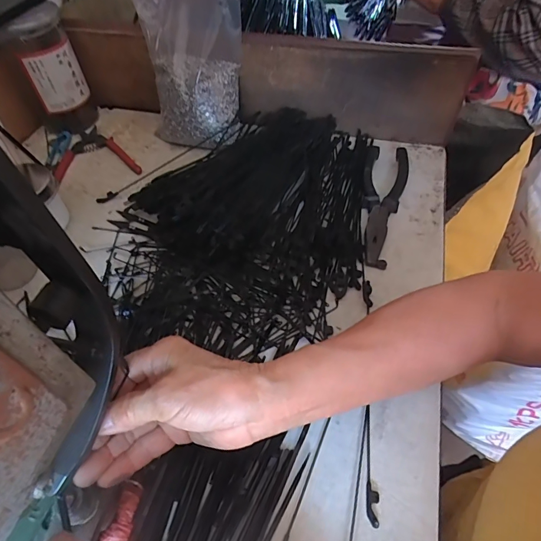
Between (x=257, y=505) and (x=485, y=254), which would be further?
(x=485, y=254)

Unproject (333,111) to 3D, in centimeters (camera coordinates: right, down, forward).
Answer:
(8.6, -21.7, 53.4)

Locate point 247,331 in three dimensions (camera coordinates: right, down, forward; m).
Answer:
(-0.022, 0.057, 0.363)

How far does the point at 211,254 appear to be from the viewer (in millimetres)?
404

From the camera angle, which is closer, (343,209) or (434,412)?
(434,412)

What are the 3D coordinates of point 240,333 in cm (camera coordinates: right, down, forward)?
(-2.8, 5.8, 36.3)

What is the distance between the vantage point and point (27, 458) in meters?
0.146

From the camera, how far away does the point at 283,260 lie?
16.27 inches

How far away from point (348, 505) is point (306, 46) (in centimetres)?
49.1

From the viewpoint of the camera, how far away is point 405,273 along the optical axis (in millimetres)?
400

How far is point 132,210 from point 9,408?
0.366 metres

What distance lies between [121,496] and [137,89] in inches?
21.55

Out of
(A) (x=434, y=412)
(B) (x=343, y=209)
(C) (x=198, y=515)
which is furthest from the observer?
(B) (x=343, y=209)

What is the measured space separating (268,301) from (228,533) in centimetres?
18.9

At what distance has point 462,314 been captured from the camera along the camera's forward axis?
0.285 m

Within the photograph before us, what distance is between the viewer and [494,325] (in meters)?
0.279

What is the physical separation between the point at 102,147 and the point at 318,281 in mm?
381

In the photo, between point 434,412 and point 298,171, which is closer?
point 434,412

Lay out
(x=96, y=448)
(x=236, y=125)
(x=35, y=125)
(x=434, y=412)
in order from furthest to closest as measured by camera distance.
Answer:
(x=35, y=125) → (x=236, y=125) → (x=434, y=412) → (x=96, y=448)

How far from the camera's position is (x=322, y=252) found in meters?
0.404

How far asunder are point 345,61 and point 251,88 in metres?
0.133

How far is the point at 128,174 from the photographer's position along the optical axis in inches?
20.47

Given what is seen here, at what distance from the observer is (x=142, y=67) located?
1.845 feet
